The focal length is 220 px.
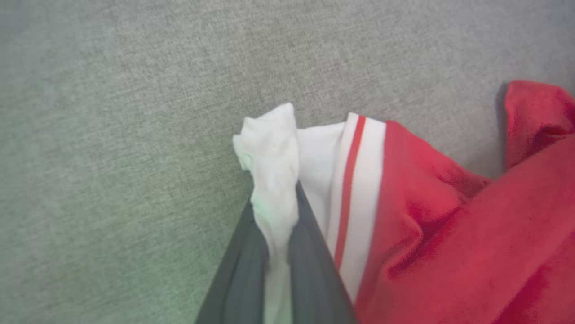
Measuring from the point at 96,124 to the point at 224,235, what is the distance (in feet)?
0.239

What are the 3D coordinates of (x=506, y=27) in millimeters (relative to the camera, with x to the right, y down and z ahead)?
(138, -79, 127)

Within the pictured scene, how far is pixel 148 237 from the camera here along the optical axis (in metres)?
0.092

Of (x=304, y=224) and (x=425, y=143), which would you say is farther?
(x=425, y=143)

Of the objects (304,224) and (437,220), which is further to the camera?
(437,220)

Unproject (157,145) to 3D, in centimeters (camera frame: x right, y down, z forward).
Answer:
(-5.5, -0.4, 9.5)

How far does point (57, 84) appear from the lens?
3.59 inches

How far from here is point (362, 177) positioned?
0.099 meters

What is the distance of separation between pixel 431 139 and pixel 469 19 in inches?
3.11

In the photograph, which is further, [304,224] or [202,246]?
[202,246]

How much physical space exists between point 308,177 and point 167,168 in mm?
62

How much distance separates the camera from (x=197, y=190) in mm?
96

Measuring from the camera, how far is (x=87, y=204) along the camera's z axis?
89mm

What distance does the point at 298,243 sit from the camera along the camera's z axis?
0.065 metres

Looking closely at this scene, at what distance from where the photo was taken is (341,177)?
0.098 metres

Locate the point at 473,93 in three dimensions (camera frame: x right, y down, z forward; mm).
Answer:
(106, -34, 120)

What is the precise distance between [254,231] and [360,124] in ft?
0.230

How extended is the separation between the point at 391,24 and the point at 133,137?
13.9cm

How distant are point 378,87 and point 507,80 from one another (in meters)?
0.088

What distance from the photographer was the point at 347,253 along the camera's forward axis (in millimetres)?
95

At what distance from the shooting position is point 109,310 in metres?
0.088
